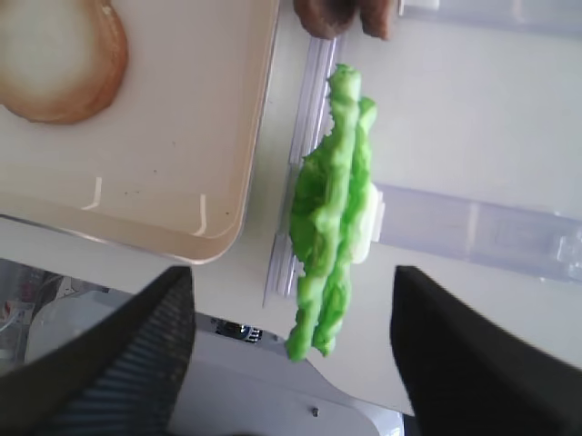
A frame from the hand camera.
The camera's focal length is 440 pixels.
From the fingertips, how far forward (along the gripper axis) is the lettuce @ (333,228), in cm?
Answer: 2.2cm
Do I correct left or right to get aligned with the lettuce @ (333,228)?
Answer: Right
